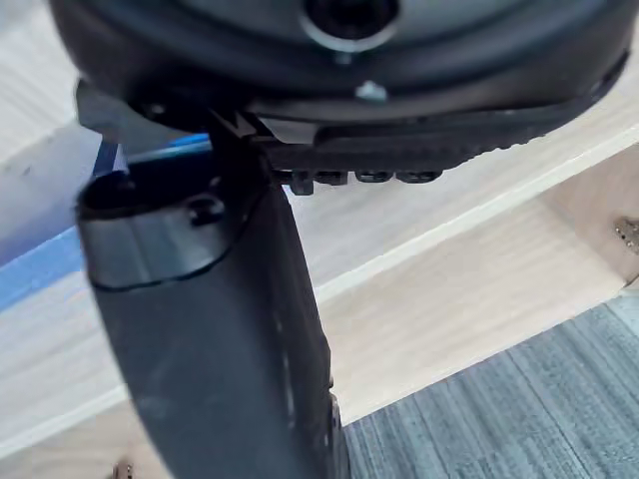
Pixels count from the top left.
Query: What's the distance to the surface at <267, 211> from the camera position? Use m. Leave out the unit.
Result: 0.065
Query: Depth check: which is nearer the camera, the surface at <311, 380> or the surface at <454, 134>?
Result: surface at <454, 134>
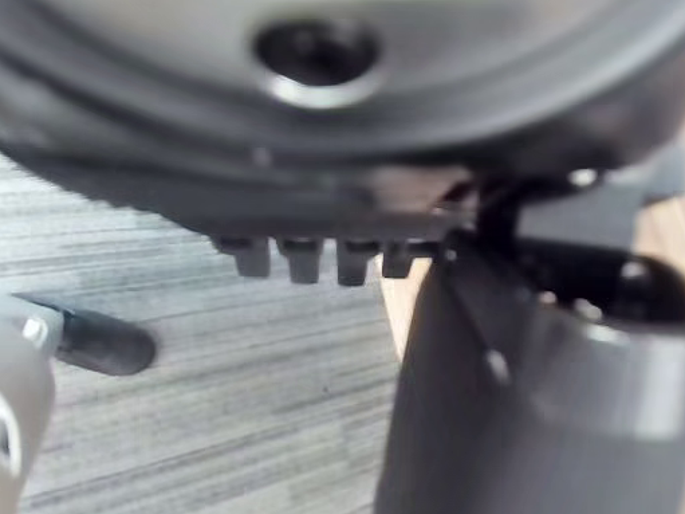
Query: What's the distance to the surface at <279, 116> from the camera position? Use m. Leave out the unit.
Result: 0.050
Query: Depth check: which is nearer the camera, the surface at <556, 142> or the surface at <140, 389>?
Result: surface at <556, 142>
